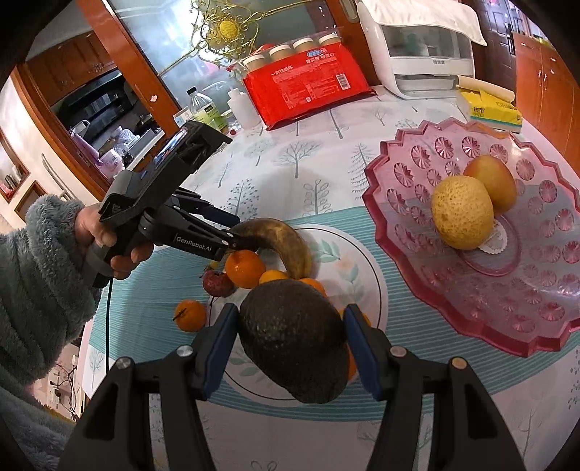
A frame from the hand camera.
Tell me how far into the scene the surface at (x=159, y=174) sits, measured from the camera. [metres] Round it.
roughly 0.14 metres
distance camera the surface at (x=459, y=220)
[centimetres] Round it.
roughly 14 centimetres
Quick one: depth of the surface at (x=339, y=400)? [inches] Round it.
roughly 6 inches
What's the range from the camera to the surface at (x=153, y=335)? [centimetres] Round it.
roughly 26 centimetres
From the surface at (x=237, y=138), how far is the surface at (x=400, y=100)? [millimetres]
roughly 442 millimetres
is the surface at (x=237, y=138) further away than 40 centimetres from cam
yes
